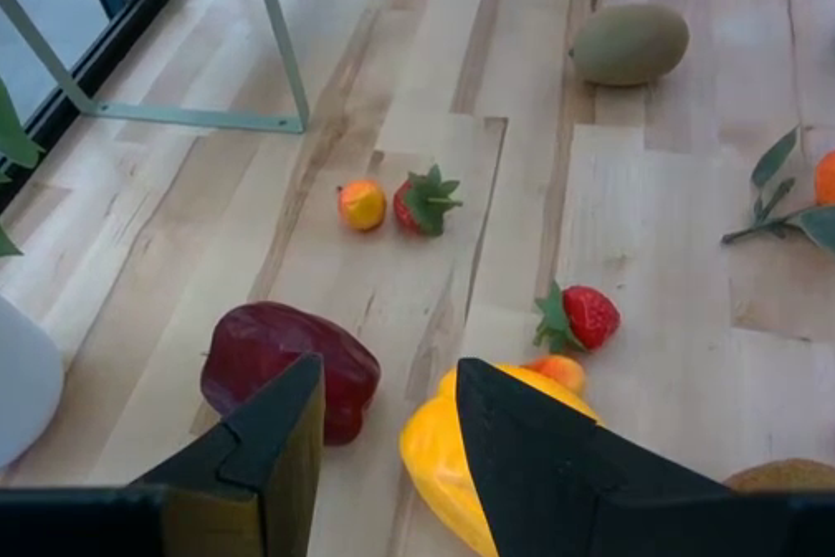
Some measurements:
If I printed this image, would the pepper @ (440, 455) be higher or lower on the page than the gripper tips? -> lower
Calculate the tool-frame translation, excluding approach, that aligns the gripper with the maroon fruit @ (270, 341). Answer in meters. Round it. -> left: 0.04 m, down: 0.05 m
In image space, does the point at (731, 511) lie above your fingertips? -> no
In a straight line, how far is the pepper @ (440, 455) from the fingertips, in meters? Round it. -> around 0.11 m
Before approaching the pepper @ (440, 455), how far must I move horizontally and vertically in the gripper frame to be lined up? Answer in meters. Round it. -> right: 0.03 m, down: 0.07 m
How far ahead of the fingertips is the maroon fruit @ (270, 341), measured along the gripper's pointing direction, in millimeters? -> around 122 mm
